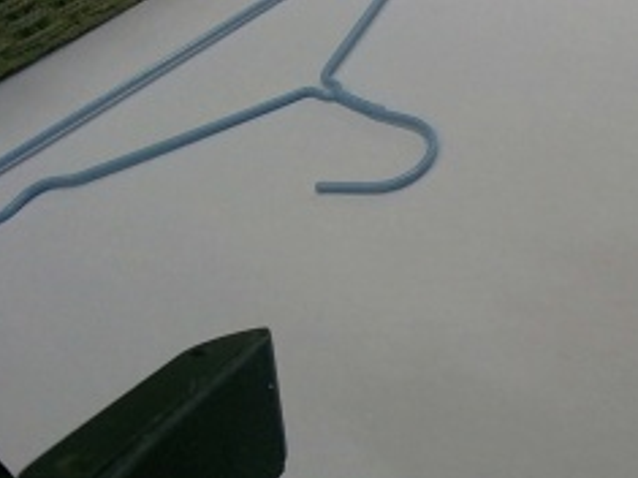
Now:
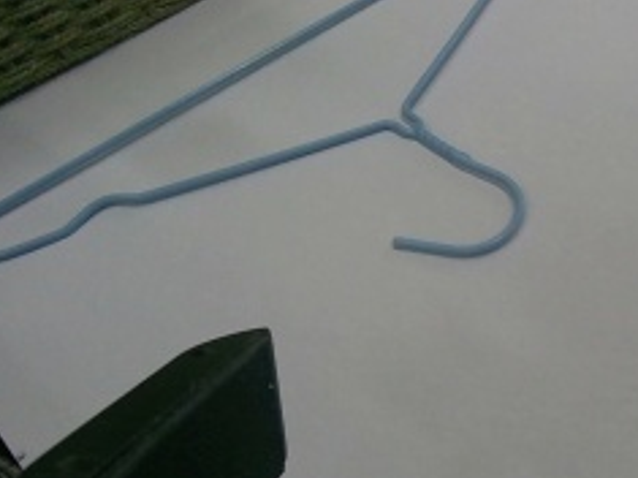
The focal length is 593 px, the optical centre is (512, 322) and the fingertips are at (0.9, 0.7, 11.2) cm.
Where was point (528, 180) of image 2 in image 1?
[440, 123]
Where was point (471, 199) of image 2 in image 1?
[387, 145]
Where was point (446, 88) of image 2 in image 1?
[362, 55]
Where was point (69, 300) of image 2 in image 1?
[9, 274]
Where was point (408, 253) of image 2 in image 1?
[329, 197]
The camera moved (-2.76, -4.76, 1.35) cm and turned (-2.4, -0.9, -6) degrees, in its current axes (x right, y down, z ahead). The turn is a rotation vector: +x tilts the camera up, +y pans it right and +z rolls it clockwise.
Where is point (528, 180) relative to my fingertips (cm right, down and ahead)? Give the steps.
In image 1: (440, 123)
Lens distortion: small
With the camera's turn undone = (440, 123) rotated by (2.4, 0.9, 6) degrees = (471, 89)
Disparity in y = 89 - 180 = -91 px
Pixels from centre = 89 - 322 = -233 px
Depth = (focal length * move down - pixels from centre * move ahead) / disparity = (593 * (-4.76) - (-233) * 1.35) / (-91) = (-2822.68 - (-314.55)) / (-91) = -2508.13 / (-91) = 27.6 cm
Right of the camera = (x - centre x) * depth / focal length = (528 - 512) * 27.6 / 593 = 0.7 cm
Down from the camera = (y - centre y) * depth / focal length = (180 - 322) * 27.6 / 593 = -6.6 cm
Offset = (right, down, depth) - fingertips = (0.7, -6.6, 27.6) - (0.9, 0.7, 11.2) = (-0.2, -7.3, 16.4) cm
Is that point where the fingertips would close? no
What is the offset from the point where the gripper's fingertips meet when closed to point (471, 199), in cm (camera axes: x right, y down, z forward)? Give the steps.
In image 1: (387, 145)
Lens distortion: small
With the camera's turn undone = (387, 145) rotated by (2.4, 0.9, 6) degrees = (416, 106)
Disparity in y = 106 - 199 = -93 px
Pixels from centre = 106 - 322 = -216 px
Depth = (focal length * move down - pixels from centre * move ahead) / disparity = (593 * (-4.76) - (-216) * 1.35) / (-93) = (-2822.68 - (-291.6)) / (-93) = -2531.08 / (-93) = 27.2 cm
Right of the camera = (x - centre x) * depth / focal length = (471 - 512) * 27.2 / 593 = -1.9 cm
Down from the camera = (y - centre y) * depth / focal length = (199 - 322) * 27.2 / 593 = -5.6 cm
Offset = (right, down, depth) - fingertips = (-1.9, -5.6, 27.2) - (0.9, 0.7, 11.2) = (-2.8, -6.3, 16.0) cm
Is that point where the fingertips would close? no
